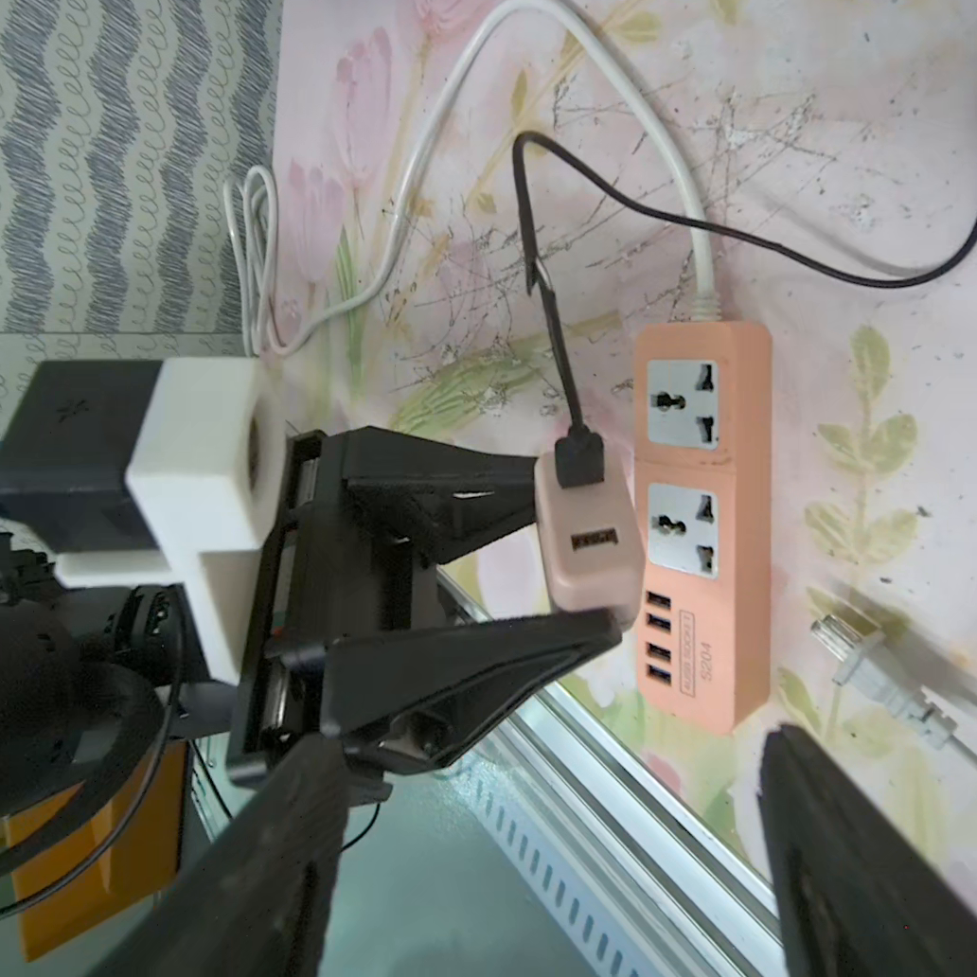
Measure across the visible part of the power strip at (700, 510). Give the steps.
Physical size ≈ 15.7 cm
Edges: (699, 724), (702, 322)
Size in the image = sqrt((702 - 699)^2 + (724 - 322)^2) = 402 px
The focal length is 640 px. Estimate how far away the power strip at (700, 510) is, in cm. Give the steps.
Distance from the camera = focal length * physical size / size in the image = 640 * 15.7 / 402 = 25.0 cm
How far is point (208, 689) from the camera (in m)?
0.196
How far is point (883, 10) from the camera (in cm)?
22.9
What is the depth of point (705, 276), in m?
0.274
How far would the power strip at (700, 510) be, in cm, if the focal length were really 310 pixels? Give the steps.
Distance from the camera = focal length * physical size / size in the image = 310 * 15.7 / 402 = 12.1 cm
